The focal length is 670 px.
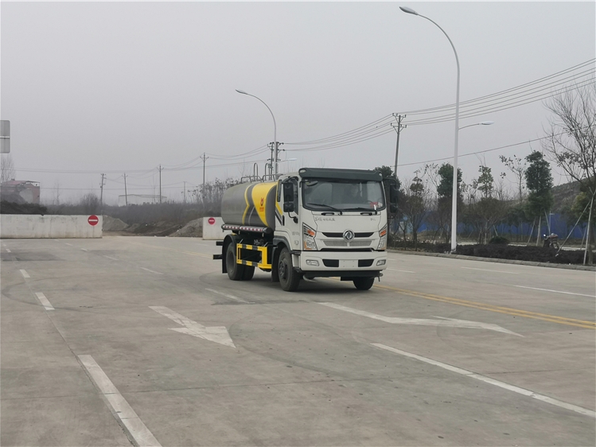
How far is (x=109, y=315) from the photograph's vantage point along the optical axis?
11990 millimetres

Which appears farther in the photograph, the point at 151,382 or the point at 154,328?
the point at 154,328

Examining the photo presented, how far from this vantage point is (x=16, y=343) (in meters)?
9.21

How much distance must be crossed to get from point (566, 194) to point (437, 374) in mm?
67620

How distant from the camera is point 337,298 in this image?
48.6ft

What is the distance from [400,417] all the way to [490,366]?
2593 mm

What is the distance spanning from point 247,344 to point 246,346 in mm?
118

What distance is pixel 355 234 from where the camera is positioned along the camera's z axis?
15.2 meters

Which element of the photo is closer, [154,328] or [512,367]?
[512,367]

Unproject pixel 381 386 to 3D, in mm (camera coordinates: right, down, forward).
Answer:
(864, 1691, 6934)

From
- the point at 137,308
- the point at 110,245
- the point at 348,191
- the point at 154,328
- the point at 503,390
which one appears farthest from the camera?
the point at 110,245

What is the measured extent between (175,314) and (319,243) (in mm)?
4169

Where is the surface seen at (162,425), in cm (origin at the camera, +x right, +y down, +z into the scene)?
(-112, 167, 555)

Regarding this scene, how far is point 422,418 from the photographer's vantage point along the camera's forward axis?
5.84 metres

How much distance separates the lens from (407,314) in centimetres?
1226

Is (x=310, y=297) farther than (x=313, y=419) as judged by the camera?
Yes

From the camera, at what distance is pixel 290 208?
50.0 feet

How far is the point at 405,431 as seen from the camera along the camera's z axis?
548 cm

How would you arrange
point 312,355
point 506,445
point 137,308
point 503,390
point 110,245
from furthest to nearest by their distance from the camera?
point 110,245 > point 137,308 > point 312,355 > point 503,390 > point 506,445

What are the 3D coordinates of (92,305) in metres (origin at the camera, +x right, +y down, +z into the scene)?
(-4.06, 1.63, 13.26)

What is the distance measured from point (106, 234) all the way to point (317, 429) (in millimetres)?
74118

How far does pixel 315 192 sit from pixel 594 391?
362 inches

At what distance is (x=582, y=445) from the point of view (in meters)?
5.24
